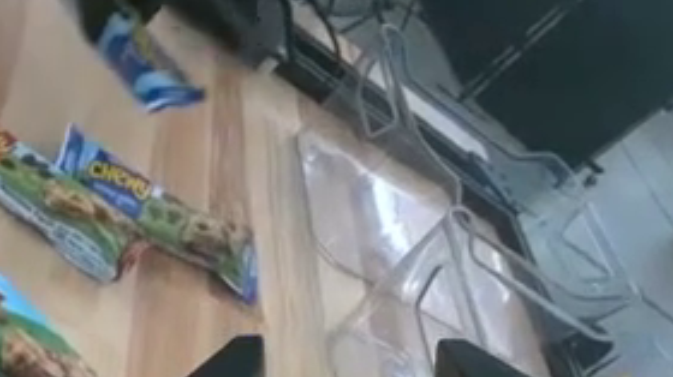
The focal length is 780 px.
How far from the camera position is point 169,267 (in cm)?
40.6

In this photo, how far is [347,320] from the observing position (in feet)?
1.594

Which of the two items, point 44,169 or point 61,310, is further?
point 44,169

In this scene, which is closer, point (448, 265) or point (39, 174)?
point (39, 174)

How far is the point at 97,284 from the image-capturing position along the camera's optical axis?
36.1 centimetres

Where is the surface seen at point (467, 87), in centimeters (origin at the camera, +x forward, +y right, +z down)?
(452.8, 73.0, -56.5)

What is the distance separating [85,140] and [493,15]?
4362 mm

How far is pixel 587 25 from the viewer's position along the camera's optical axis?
4271 mm

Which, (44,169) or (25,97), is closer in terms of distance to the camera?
(44,169)

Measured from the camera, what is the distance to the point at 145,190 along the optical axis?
403 mm

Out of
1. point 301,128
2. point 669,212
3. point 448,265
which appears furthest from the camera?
point 669,212

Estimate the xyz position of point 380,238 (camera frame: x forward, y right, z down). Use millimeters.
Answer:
(603, 33, 39)

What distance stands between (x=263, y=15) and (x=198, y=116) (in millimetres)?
169

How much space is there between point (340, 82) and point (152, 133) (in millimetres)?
263

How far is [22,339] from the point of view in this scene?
28.7 centimetres

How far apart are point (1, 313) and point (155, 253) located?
0.123 meters

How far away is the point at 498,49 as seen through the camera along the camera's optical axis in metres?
4.445

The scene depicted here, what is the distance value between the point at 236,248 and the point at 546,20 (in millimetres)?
4103

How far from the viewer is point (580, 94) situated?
4544mm

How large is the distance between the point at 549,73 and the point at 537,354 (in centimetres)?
397.1

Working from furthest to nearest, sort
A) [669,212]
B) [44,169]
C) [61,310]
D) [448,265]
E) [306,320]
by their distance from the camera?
[669,212] > [306,320] > [448,265] > [44,169] > [61,310]

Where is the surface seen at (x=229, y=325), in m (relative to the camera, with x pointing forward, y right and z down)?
(0.411, -0.058, 0.073)

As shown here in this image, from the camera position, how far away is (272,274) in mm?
470
